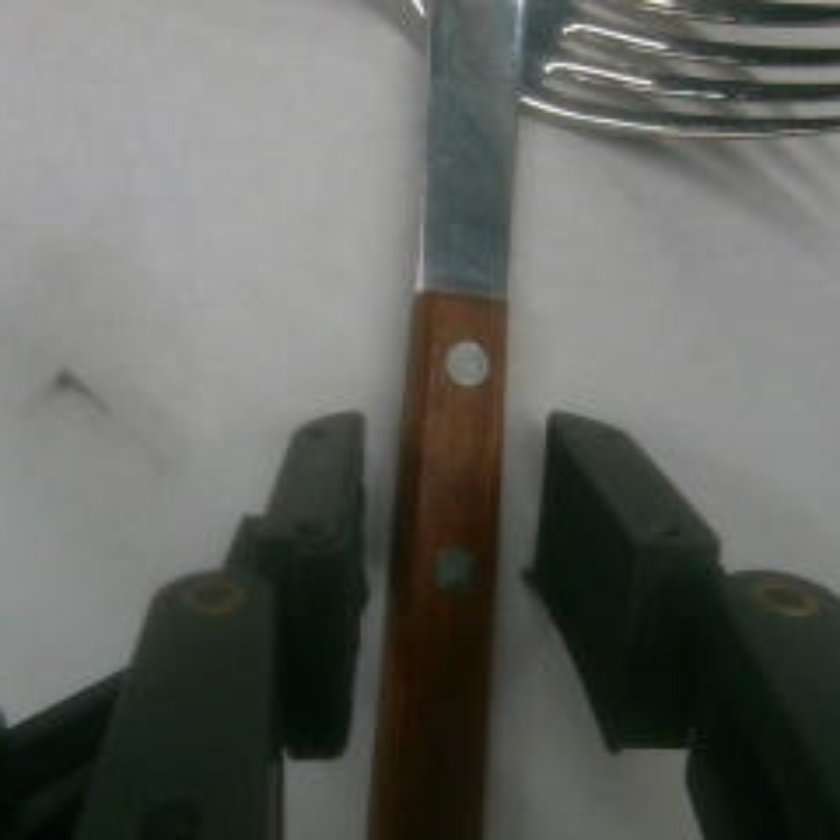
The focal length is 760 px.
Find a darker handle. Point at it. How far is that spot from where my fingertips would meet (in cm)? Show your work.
Where the fingertips would meet: pixel (444, 464), depth ≈ 11.2 cm
Darker handle: pixel (442, 551), depth ≈ 8.7 cm
Forward = object depth - fingertip depth = 8.7 - 11.2 = -2.5 cm
Right of the fingertips ≈ -0.2 cm
Down from the fingertips ≈ 0.8 cm
Straight-line distance = √(forward² + right² + down²) = √((-2.5)² + (-0.2)² + 0.8²) = 2.6 cm
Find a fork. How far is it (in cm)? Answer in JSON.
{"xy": [600, 43], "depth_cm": 11.5}
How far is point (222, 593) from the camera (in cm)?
6.7
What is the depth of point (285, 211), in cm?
11.6
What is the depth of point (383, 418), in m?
0.115
